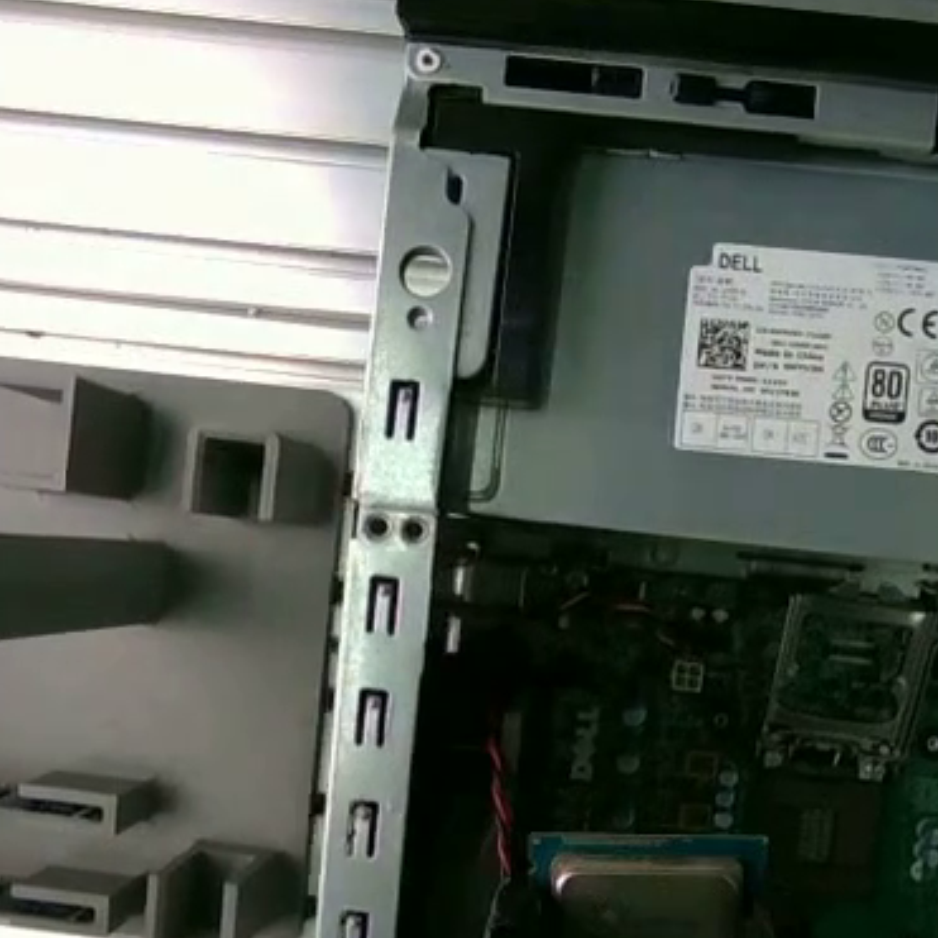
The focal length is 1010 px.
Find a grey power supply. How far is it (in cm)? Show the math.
Position in the image: (828, 357)
Opposite edges: (794, 551), (833, 163)
Size in pixels = √((833 - 794)² + (551 - 163)²) = 390 px
True size ≈ 7.9 cm
Distance = focal length · true size / size in pixels = 1010 · 7.9 / 390 = 20.5 cm
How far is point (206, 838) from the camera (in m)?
0.368
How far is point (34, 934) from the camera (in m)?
0.377
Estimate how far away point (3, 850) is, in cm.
37.0
